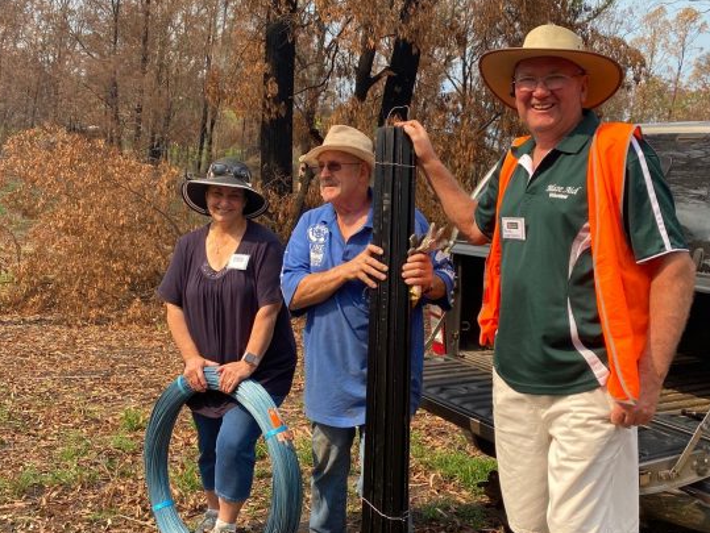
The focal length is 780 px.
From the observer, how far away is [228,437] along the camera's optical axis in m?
3.36

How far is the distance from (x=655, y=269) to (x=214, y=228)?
199cm

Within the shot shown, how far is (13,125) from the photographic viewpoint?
163 feet

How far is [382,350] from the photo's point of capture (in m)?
2.68

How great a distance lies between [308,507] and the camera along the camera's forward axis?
14.4ft

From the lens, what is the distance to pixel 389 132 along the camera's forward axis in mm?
2675

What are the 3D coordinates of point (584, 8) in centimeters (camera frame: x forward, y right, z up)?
(1124, 329, 371)

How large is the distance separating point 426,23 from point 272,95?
2.16 meters

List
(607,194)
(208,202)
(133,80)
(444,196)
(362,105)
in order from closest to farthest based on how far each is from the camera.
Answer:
(607,194) → (444,196) → (208,202) → (362,105) → (133,80)

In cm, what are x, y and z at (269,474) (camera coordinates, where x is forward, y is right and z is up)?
(476, -52, -127)

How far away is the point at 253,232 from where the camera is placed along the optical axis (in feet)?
11.6

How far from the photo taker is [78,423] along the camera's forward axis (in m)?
5.48

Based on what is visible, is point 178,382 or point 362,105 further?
point 362,105

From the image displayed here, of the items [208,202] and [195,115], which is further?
[195,115]

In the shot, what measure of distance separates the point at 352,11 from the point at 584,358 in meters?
7.68

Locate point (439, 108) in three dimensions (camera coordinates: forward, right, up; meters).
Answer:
(10.72, 1.16, 2.18)

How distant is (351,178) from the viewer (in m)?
3.16

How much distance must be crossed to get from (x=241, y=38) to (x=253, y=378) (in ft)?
25.3

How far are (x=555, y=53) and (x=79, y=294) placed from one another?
26.6 ft

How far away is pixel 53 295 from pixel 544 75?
8512 mm

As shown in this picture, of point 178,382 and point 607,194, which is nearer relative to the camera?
point 607,194

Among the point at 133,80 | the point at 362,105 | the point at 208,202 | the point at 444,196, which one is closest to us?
the point at 444,196

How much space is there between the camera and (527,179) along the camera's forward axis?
8.62ft
